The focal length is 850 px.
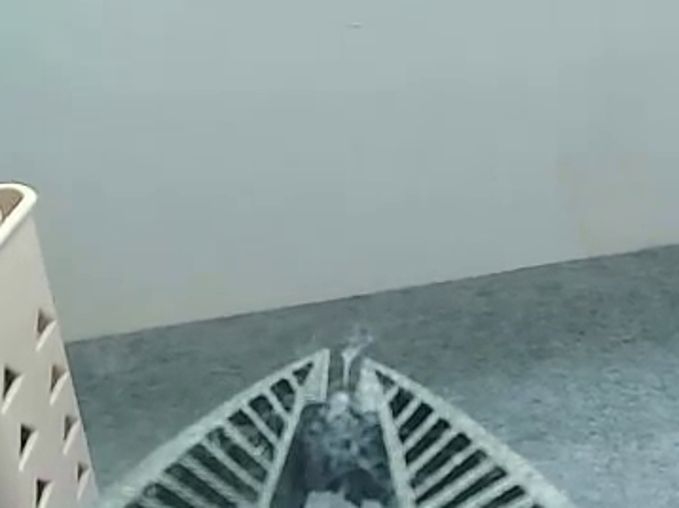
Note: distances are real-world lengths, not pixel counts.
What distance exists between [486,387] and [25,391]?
0.239m

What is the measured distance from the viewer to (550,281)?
0.492 metres

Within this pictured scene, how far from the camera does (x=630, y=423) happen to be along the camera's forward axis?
366 millimetres

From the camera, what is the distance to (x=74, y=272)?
47.6 centimetres

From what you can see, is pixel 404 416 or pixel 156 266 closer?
pixel 404 416

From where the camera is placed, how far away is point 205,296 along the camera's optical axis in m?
0.492

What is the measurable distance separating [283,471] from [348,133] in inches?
14.28

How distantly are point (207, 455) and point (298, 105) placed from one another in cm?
35.5

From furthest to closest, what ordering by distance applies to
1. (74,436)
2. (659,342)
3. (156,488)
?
(659,342)
(74,436)
(156,488)

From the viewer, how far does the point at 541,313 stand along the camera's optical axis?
0.459 meters

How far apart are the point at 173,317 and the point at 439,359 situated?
0.521 ft

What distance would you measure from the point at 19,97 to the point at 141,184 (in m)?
0.072

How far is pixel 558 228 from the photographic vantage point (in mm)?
504

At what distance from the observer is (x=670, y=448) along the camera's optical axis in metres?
0.349

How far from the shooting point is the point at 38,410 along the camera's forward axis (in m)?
0.223

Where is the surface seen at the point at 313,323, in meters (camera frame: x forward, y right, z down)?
(0.479, -0.014, 0.038)

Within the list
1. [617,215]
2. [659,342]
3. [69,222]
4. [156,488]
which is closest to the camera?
[156,488]

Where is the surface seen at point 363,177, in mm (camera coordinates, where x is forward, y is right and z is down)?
(474, 13, -43)

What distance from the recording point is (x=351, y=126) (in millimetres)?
460

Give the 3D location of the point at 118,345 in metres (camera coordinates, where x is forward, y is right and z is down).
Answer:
(0.480, -0.120, 0.050)

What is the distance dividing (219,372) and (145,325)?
0.074 metres

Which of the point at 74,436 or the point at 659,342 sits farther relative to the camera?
the point at 659,342
